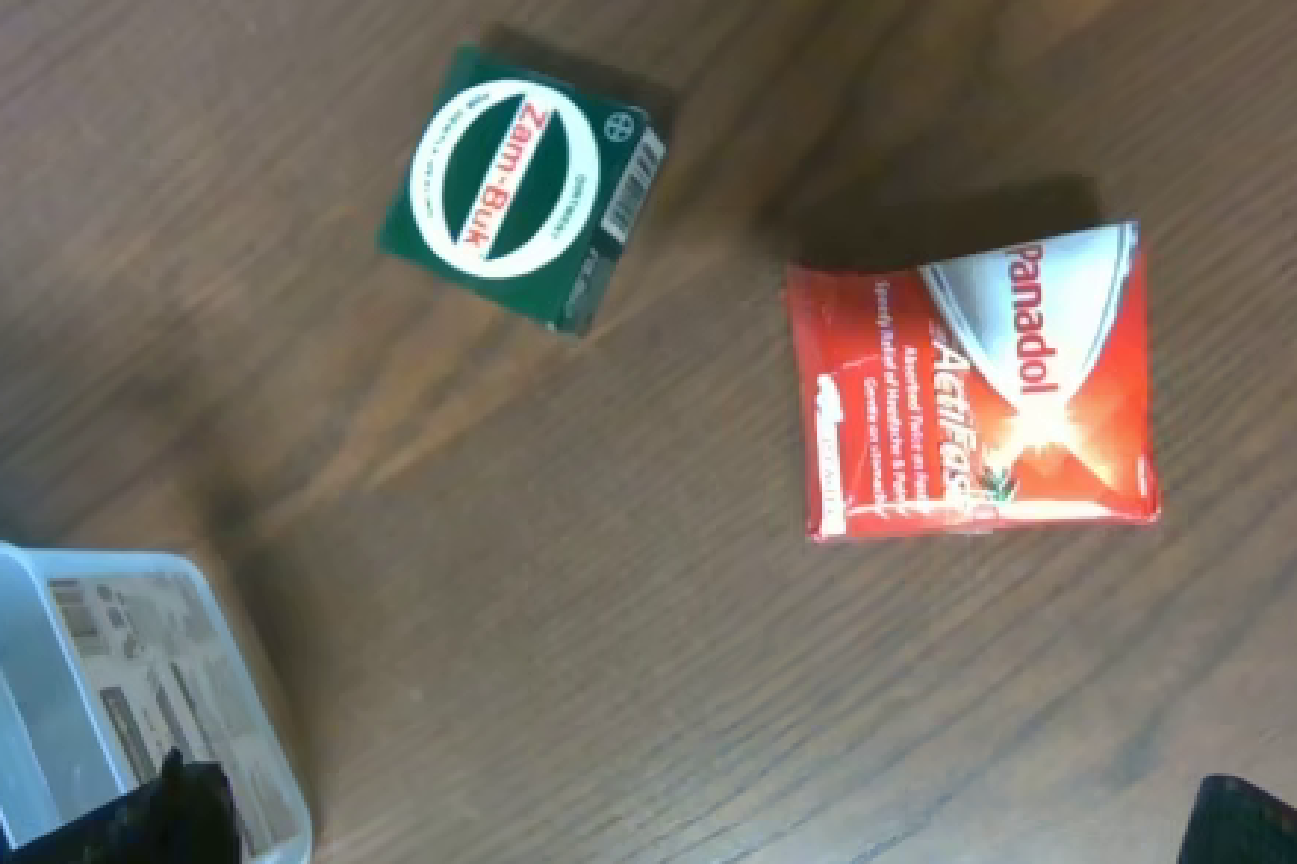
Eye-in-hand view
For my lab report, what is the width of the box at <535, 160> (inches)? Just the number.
2.5
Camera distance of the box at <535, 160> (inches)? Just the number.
10.2
